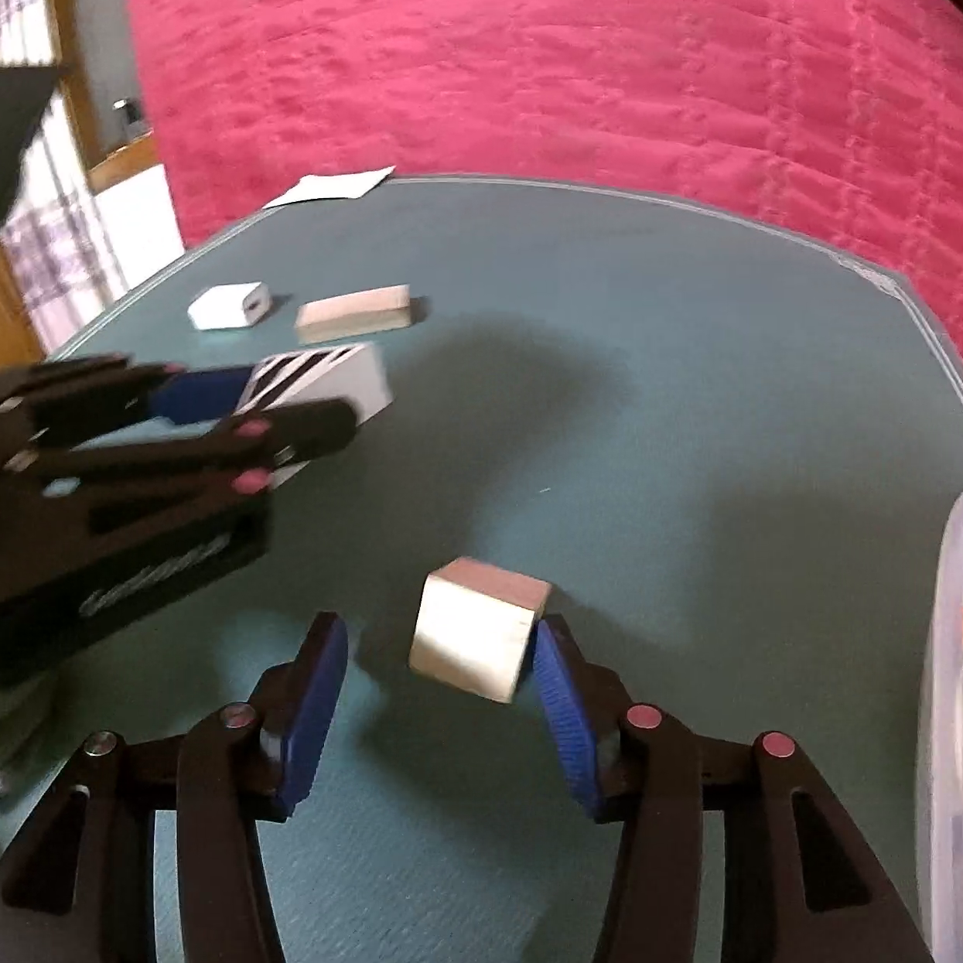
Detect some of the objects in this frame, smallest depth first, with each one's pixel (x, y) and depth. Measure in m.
- small white block: [476, 620]; 0.118 m
- small white block: [354, 373]; 0.155 m
- rectangular wooden block: [382, 309]; 0.234 m
- small white block: [236, 305]; 0.260 m
- white paper: [353, 186]; 0.487 m

